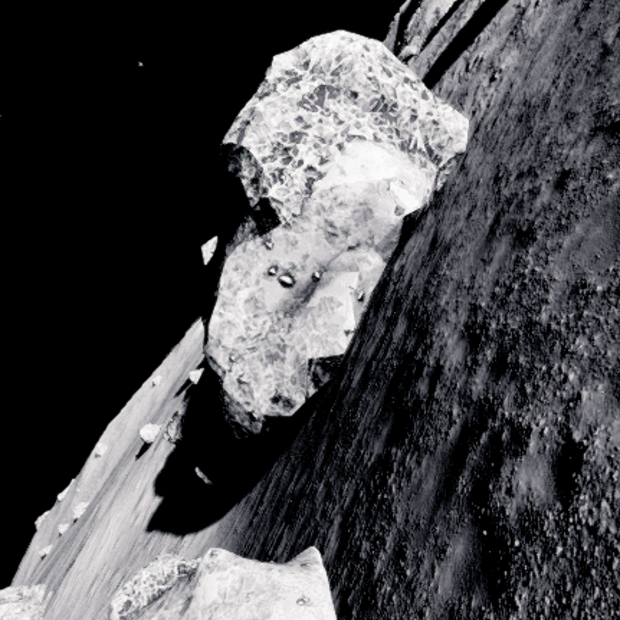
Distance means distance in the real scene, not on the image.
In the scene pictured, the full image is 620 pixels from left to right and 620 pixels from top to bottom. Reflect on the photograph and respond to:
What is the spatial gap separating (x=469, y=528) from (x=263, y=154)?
12766 mm

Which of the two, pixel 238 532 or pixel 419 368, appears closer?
pixel 419 368

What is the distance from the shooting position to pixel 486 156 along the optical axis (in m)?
14.0

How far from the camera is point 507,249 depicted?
8.64 m

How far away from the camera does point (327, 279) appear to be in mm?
15208

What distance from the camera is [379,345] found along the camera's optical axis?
13.4 metres

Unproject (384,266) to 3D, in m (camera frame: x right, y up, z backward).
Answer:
(2.53, 1.43, -15.46)

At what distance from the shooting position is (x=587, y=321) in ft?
17.0

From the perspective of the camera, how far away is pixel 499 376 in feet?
20.5

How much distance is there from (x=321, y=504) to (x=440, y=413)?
4349 mm

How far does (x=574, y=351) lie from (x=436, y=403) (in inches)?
115

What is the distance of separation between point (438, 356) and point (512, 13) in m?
22.3

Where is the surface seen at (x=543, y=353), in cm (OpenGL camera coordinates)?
(289, -54, -561)

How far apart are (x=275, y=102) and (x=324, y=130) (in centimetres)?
177

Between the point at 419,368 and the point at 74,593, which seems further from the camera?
the point at 74,593

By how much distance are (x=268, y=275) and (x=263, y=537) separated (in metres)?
8.25

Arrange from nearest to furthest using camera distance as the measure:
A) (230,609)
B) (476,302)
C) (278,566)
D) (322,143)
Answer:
1. (230,609)
2. (278,566)
3. (476,302)
4. (322,143)

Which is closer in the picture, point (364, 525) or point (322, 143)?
point (364, 525)

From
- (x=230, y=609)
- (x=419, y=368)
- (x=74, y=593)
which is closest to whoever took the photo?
(x=230, y=609)

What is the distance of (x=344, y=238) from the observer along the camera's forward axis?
14856mm

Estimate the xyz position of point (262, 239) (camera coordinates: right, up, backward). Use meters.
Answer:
(-1.57, 2.35, -15.61)

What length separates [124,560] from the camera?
110 ft

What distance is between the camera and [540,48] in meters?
15.6
